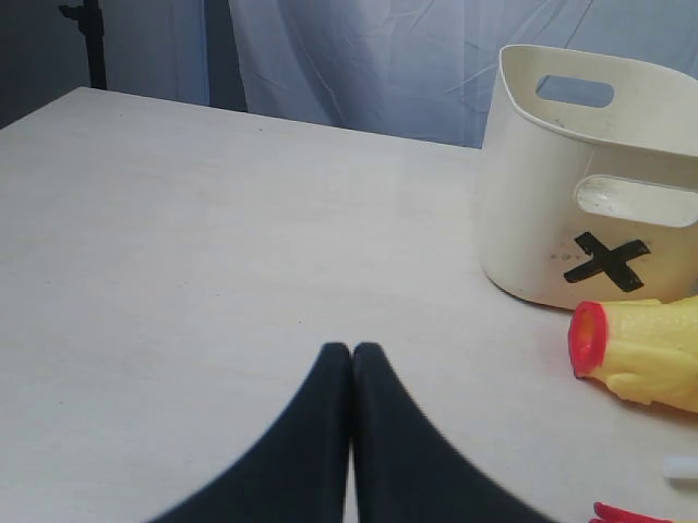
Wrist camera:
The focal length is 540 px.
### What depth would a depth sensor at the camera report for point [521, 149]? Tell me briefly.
About 15.4 inches from the camera.

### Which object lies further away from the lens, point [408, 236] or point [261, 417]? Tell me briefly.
Point [408, 236] is deeper.

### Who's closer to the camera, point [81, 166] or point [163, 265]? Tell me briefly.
Point [163, 265].

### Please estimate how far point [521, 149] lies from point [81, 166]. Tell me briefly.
About 16.8 inches.

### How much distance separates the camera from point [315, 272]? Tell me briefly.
It's roughly 17.5 inches from the lens.

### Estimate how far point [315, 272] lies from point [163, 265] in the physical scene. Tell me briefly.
4.8 inches or so.

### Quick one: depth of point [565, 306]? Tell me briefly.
16.9 inches or so.

